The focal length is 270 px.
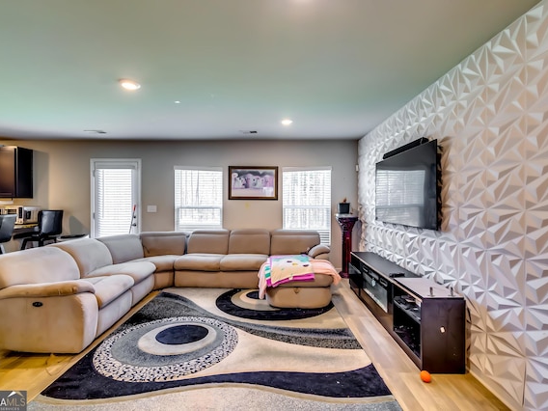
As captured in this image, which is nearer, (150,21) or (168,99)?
(150,21)

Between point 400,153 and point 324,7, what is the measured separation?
190cm

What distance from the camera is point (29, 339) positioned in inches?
89.8

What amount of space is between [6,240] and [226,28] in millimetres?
4502

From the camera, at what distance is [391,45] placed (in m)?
2.01

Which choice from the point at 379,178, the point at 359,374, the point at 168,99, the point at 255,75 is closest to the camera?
the point at 359,374

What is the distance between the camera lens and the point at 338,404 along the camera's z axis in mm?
1723

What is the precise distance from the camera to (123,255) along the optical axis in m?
4.09

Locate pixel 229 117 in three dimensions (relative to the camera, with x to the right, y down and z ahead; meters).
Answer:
(-0.61, -1.20, 3.66)

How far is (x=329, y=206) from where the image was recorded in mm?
5078

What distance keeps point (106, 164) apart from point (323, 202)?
165 inches

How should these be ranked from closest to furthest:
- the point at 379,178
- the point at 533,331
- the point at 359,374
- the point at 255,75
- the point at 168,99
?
the point at 533,331
the point at 359,374
the point at 255,75
the point at 168,99
the point at 379,178

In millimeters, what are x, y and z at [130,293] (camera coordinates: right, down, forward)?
(-1714, 1058, 3218)

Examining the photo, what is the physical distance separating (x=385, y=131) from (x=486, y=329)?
2.69 m

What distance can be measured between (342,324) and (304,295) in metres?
0.58

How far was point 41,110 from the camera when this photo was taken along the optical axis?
11.2 feet

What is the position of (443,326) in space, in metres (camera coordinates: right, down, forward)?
(1.30, 0.93, 2.06)

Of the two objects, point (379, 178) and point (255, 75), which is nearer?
point (255, 75)

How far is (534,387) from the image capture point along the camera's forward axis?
155 cm

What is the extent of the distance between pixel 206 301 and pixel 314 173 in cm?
294

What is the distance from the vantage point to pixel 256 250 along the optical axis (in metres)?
4.67

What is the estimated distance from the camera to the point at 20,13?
1.69 m

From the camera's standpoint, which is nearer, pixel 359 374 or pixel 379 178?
pixel 359 374
